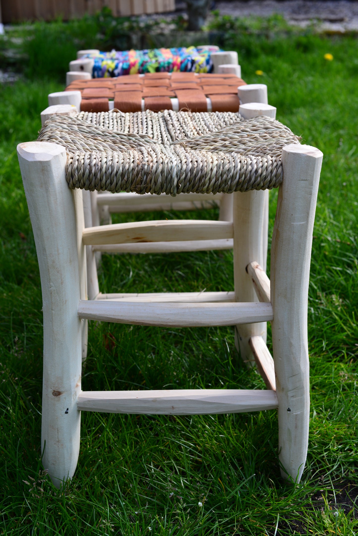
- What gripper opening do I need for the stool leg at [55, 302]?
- 45 mm, roughly.
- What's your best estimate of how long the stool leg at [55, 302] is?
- Roughly 430 mm at its longest.
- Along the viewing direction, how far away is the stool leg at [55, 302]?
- That's 939 mm.
